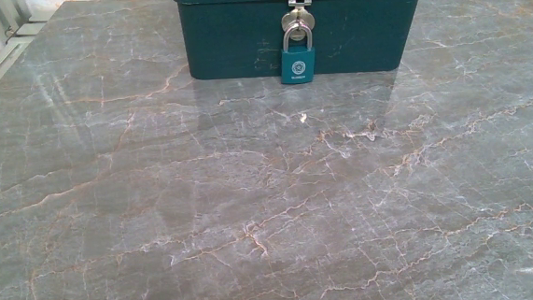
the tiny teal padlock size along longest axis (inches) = 1.8
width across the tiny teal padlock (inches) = 0.9
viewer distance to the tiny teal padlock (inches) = 10.6
